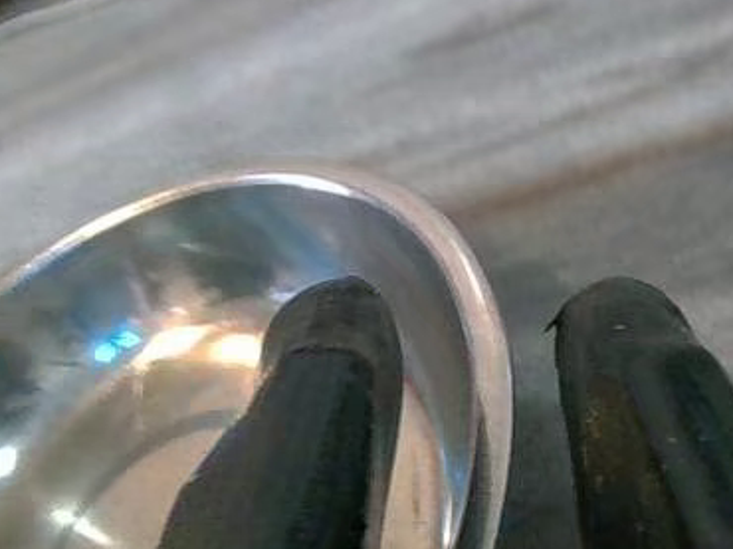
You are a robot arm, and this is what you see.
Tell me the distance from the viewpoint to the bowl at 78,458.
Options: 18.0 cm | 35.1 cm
18.0 cm
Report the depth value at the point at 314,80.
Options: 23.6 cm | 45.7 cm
23.6 cm
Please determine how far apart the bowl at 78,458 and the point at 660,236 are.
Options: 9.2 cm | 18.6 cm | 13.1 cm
13.1 cm
